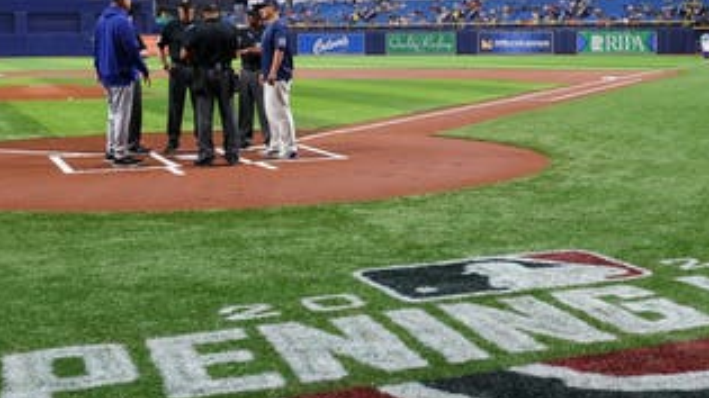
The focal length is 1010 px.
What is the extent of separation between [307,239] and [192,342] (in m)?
2.80

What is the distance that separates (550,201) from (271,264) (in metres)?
3.59

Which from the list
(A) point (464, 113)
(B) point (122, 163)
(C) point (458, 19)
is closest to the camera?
(B) point (122, 163)

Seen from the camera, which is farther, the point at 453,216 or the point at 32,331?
the point at 453,216

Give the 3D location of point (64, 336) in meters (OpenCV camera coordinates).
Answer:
(-1.48, 0.70, 5.35)

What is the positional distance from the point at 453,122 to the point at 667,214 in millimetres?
10179

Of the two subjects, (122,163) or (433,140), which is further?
(433,140)

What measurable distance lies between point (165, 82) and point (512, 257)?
903 inches

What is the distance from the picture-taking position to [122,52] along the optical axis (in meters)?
13.0

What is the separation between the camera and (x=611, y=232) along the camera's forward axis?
312 inches

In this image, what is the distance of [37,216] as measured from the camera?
918 cm

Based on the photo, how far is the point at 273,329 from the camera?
5.37 meters

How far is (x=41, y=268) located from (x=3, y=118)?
13586 millimetres

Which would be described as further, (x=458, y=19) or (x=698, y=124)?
(x=458, y=19)

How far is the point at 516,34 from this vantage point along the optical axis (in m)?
60.5

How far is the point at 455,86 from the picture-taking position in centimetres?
2909

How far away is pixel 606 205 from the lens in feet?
30.2

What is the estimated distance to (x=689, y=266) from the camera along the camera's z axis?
21.9 ft

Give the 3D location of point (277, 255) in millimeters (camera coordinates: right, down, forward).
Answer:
(-539, 397, 7298)

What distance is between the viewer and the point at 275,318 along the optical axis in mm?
5605

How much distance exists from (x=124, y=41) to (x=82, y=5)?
2312 inches

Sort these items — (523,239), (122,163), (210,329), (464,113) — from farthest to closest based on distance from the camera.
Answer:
(464,113) → (122,163) → (523,239) → (210,329)

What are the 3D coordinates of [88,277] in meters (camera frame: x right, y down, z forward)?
(-1.71, 0.50, 6.69)
